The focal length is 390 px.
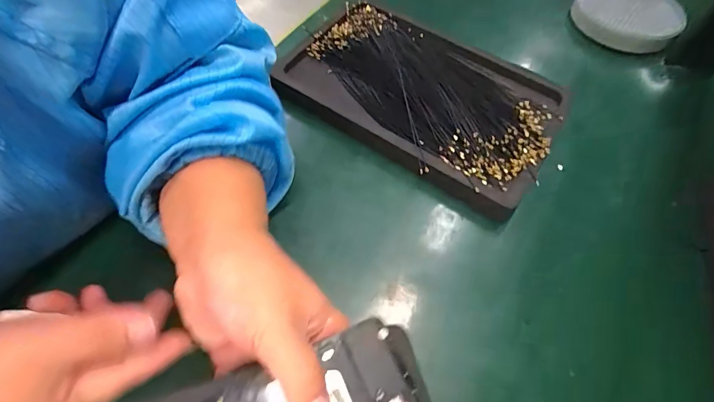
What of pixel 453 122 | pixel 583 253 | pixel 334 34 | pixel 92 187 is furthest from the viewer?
pixel 334 34

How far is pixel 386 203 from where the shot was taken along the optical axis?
305 millimetres

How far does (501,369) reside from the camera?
0.255m

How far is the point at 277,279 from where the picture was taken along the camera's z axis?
208mm

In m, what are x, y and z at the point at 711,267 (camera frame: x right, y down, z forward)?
(0.248, 0.047, 0.275)

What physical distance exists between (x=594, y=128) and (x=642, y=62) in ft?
0.320

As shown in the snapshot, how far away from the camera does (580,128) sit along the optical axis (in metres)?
0.370

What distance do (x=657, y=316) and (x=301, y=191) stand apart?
26.8 cm

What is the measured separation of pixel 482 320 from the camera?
0.270 meters

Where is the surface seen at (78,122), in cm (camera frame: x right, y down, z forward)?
(-15.4, -4.4, 21.3)

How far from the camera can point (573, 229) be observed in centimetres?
30.4

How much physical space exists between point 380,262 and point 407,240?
0.085 feet

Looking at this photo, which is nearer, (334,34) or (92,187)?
(92,187)

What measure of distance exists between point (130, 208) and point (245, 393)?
0.124m

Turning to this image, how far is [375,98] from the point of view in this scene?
35.7 cm

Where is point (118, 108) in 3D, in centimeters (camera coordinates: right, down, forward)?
(-14.4, -5.5, 23.2)

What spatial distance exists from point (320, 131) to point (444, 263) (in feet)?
0.493

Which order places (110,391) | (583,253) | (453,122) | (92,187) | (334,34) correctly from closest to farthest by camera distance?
(110,391) → (92,187) → (583,253) → (453,122) → (334,34)

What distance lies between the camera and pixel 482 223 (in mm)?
296

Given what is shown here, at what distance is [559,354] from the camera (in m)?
0.261

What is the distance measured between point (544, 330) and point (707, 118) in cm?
29.1

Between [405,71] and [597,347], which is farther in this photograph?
[405,71]

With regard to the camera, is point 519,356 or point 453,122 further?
point 453,122
